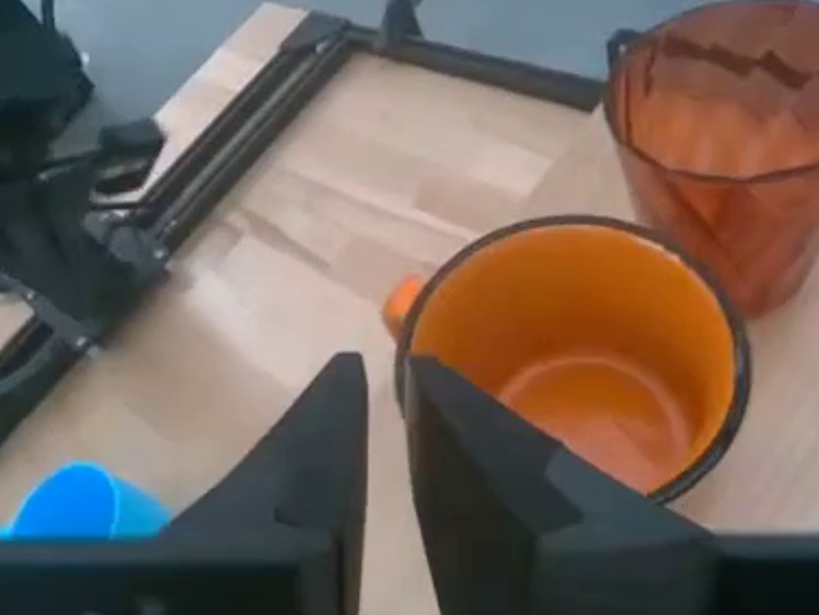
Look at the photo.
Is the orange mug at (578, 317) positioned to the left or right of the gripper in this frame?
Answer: right
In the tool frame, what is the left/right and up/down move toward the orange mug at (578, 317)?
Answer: 9.0 cm to the right and 6.5 cm down
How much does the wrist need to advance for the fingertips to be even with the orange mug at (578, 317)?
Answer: about 17.2 cm
